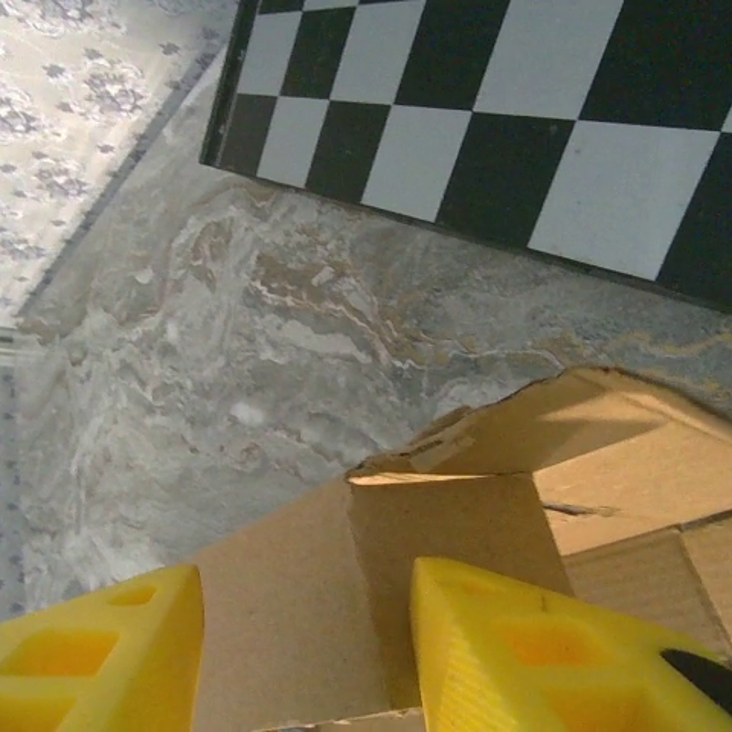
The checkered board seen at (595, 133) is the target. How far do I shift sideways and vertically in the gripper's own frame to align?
Right: 8.6 centimeters, up: 6.0 centimeters

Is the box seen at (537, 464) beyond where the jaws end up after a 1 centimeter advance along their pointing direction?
Yes

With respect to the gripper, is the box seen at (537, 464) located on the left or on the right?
Right

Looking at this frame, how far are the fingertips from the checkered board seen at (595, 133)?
15.8 centimeters

